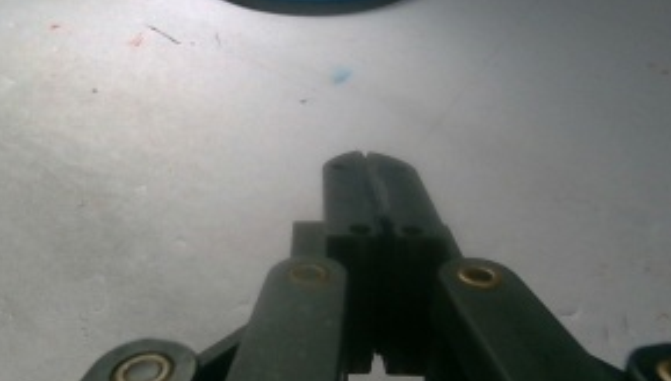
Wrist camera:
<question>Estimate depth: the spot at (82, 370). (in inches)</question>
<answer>4.9 in</answer>
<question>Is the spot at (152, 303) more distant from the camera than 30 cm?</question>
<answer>No</answer>
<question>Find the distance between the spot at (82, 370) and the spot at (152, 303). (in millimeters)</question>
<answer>23 mm</answer>
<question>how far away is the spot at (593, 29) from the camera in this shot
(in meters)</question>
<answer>0.244 m</answer>
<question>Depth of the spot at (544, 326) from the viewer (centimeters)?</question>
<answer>6.0 cm</answer>
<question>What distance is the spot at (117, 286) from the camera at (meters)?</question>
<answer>0.142 m</answer>
